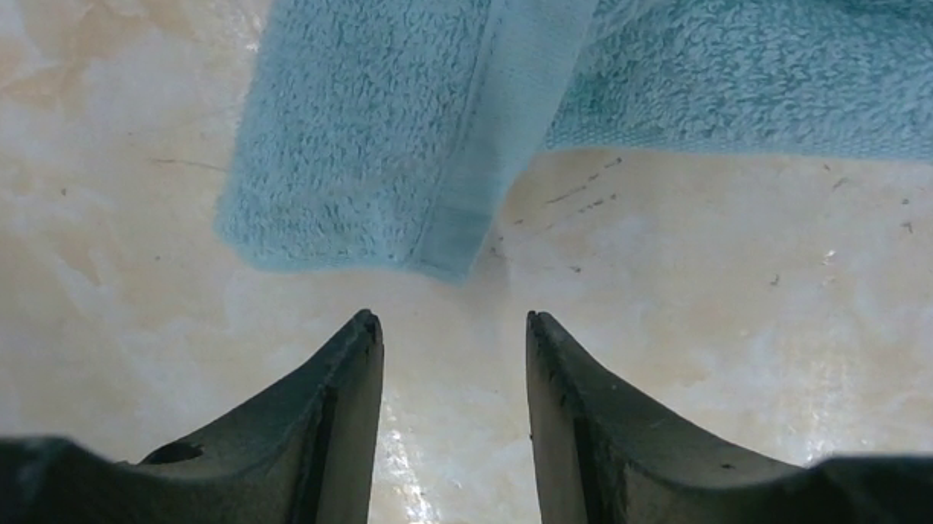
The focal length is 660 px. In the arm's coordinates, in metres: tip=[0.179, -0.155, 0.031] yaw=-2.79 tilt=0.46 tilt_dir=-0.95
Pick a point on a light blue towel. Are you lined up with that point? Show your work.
Light blue towel: at (811, 15)
Going straight down, the gripper lands at: (464, 283)
Offset right in the image ~ 0.065 m
Offset up in the image ~ 0.068 m
Image right, in the arm's axes = (cos(yaw), sin(yaw)) = (cos(-2.79), sin(-2.79)) = (-0.939, -0.344)
Image up, in the arm's axes = (-sin(yaw), cos(yaw)) = (0.344, -0.939)
Move = offset right * image right + offset up * image up = 0.065 * (-0.939, -0.344) + 0.068 * (0.344, -0.939) = (-0.038, -0.086) m
Goal = tip + move = (0.179, -0.155) + (-0.038, -0.086) = (0.141, -0.241) m
Distance to move = sqrt((-0.038)**2 + (-0.086)**2) = 0.094 m
Lined up (within 0.02 m)? 0.094 >= 0.02, so no
